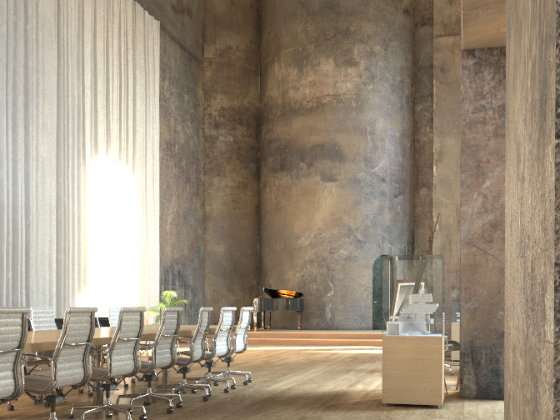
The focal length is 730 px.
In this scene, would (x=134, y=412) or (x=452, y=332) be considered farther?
(x=452, y=332)

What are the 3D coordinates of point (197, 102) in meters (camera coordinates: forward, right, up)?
(23.50, -2.61, 3.30)

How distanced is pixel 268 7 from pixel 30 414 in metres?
20.0

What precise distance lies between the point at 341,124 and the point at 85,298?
10399 mm

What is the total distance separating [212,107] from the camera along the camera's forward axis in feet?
79.4

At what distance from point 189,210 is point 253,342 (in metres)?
4.85

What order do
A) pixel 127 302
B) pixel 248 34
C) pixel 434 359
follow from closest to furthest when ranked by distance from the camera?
pixel 434 359
pixel 127 302
pixel 248 34

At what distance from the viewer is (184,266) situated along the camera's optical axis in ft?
71.4

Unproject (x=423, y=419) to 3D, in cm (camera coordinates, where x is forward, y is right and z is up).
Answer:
(653, 130, -189)

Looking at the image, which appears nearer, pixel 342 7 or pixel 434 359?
pixel 434 359

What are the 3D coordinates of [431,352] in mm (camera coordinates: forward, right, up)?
(7354, 1520, -1434)

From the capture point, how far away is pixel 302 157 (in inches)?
904

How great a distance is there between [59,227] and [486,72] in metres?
9.32

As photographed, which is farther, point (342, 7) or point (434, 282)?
point (434, 282)

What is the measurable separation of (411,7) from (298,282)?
928 centimetres

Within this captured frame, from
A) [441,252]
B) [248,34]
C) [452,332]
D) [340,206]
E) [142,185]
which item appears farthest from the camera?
[248,34]

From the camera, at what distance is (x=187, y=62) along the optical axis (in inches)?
901

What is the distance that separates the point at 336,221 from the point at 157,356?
15.8m

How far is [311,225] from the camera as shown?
22.6 meters

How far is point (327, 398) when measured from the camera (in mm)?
7987

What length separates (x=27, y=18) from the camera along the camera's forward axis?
14.1 m

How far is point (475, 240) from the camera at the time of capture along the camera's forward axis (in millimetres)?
8297

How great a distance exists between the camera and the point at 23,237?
13.5 m
